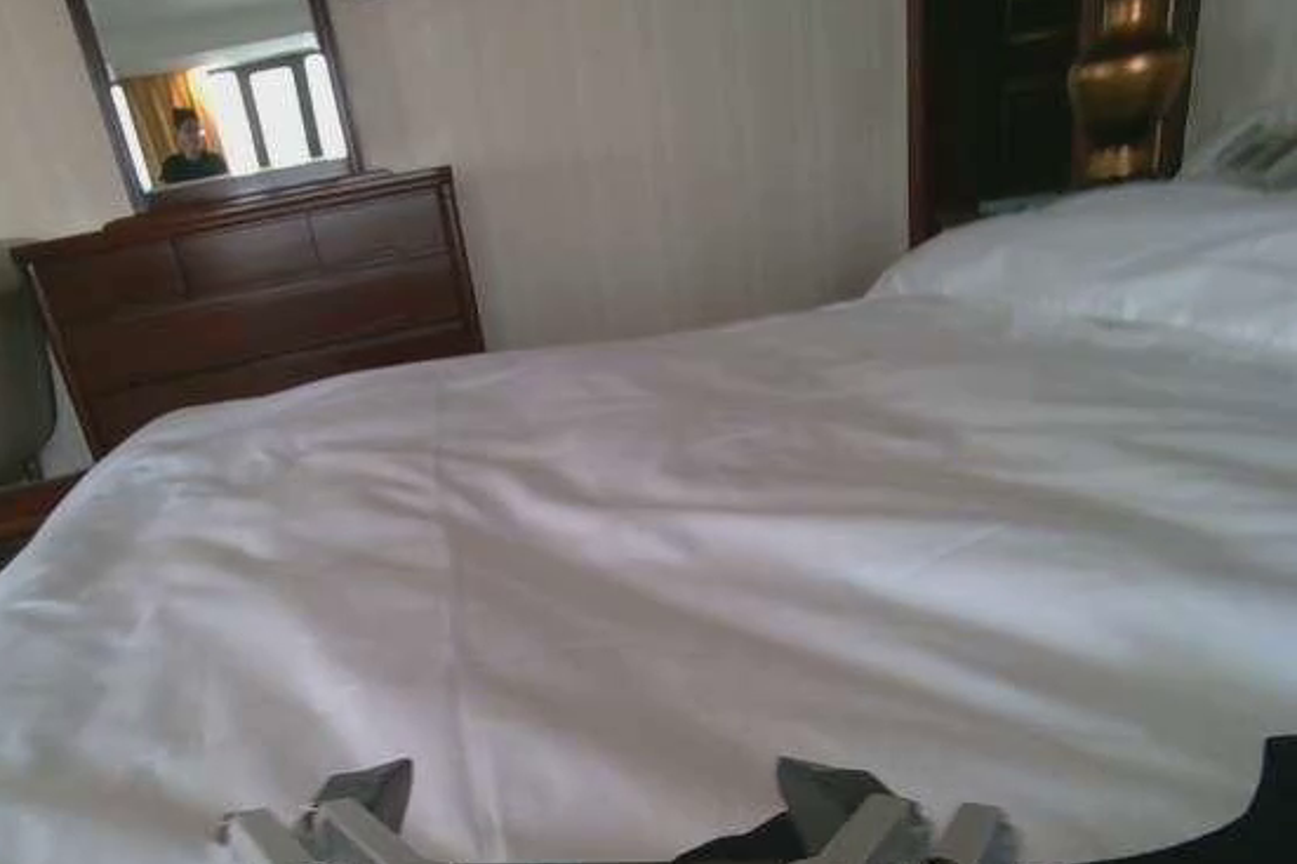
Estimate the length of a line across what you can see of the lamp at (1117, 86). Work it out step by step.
True span ≈ 20.5 cm
Edge pixels: (1070, 70), (1170, 105)
Apparent span = √((1170 − 1070)² + (105 − 70)²) = 106 px
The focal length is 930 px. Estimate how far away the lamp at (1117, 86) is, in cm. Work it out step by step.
Depth = focal length × true span / apparent span = 930 × 20.5 / 106 = 179.9 cm
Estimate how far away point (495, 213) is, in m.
3.000
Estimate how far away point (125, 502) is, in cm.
89.8
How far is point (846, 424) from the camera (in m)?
0.720
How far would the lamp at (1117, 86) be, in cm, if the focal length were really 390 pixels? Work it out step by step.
Depth = focal length × true span / apparent span = 390 × 20.5 / 106 = 75.4 cm
